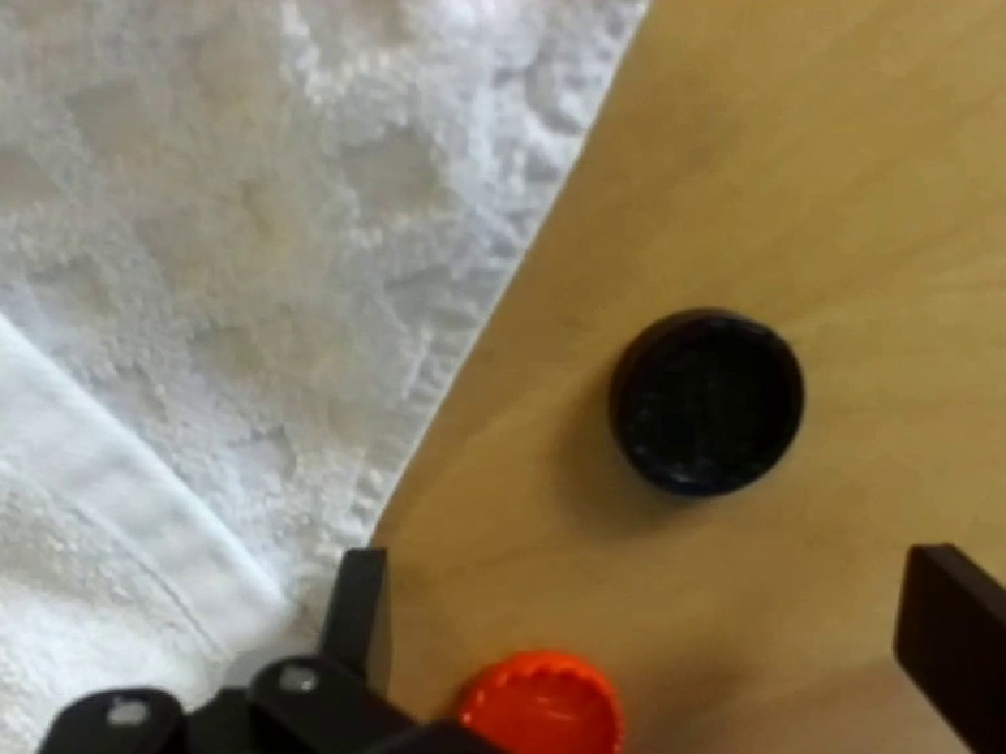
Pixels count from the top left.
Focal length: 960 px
how far away is the orange disc at (x=544, y=707) from the camera in this shot -> About 0.177 meters.
What width must the gripper clear to close on the black disc at (x=705, y=388)? -> About 0.032 meters.
